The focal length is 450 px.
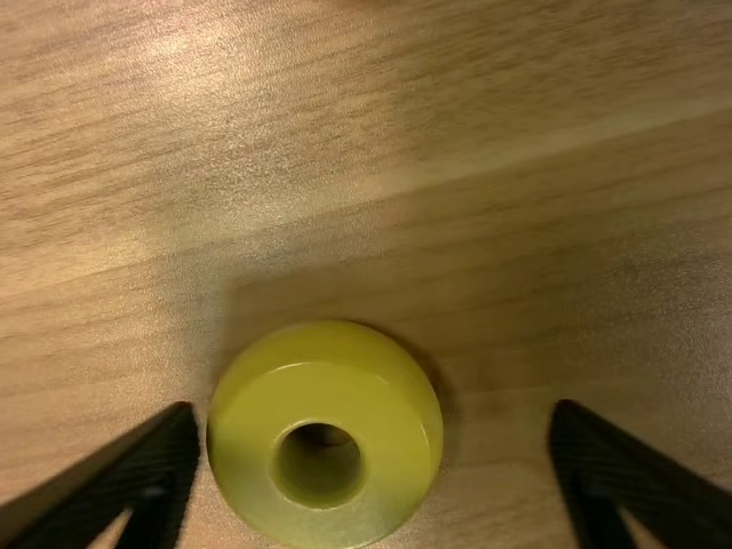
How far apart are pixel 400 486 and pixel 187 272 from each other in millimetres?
63

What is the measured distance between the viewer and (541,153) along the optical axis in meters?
0.09

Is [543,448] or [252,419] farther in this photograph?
[543,448]

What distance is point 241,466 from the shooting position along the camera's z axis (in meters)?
0.09

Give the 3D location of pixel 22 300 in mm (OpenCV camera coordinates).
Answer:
(-78, 6, 99)

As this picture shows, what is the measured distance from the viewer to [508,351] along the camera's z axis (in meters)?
0.10

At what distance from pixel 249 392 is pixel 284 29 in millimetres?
70

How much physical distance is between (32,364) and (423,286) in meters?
0.09

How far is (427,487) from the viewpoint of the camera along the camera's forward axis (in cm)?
8.6

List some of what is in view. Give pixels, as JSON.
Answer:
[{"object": "yellow ring", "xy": [395, 456]}]

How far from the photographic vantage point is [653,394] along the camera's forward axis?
0.336 ft

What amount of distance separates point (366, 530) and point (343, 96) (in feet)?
0.28

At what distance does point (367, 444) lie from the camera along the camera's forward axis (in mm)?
84

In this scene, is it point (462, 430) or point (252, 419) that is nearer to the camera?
point (252, 419)

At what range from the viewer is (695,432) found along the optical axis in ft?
0.34

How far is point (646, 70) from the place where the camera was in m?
0.09

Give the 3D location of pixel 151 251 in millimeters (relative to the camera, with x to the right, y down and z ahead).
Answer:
(-47, -5, 96)
